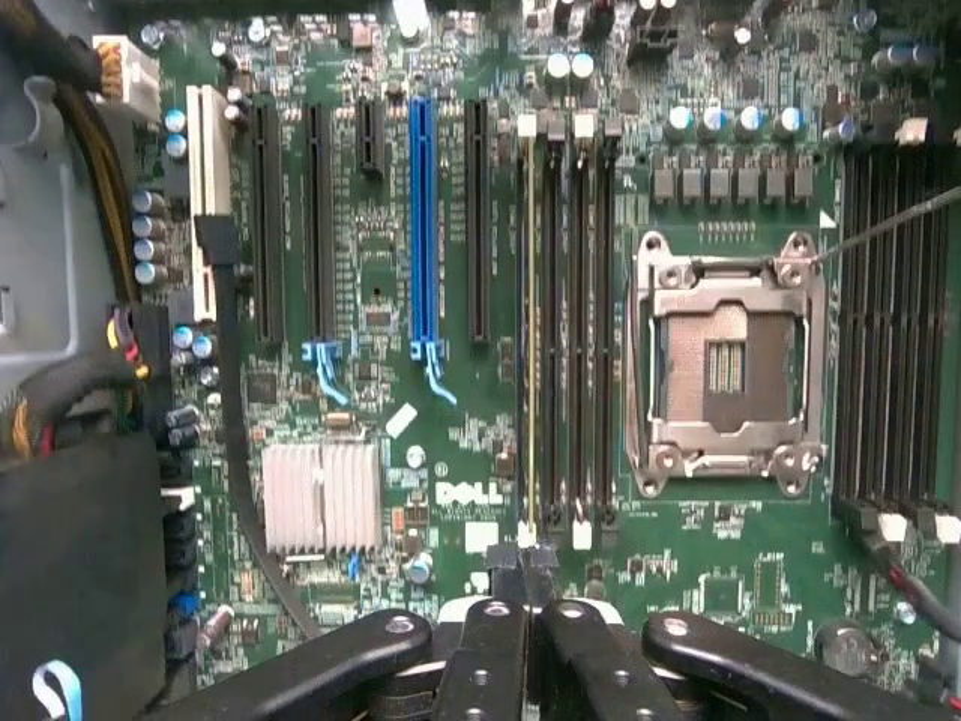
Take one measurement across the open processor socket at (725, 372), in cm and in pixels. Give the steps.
Physical size ≈ 8.3 cm
Endpoints: (725, 257), (725, 475)
Apparent size = 475 − 257 = 218 px
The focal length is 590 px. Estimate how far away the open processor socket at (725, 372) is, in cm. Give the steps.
Depth = focal length × physical size / apparent size = 590 × 8.3 / 218 = 22.5 cm
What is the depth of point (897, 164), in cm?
21.9
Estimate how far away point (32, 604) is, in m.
0.16
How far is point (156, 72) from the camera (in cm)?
22.6
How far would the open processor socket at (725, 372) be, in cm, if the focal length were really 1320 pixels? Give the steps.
Depth = focal length × physical size / apparent size = 1320 × 8.3 / 218 = 50.3 cm
